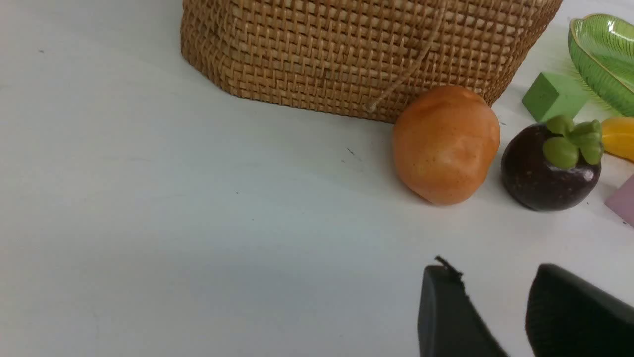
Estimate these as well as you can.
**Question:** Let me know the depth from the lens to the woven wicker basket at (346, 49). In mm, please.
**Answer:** about 294 millimetres

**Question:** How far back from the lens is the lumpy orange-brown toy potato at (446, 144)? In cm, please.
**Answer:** about 26.5 centimetres

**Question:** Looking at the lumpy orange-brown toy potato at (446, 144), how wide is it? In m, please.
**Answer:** about 0.065 metres

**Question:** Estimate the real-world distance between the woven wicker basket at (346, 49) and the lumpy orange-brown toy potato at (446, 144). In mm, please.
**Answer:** about 91 millimetres

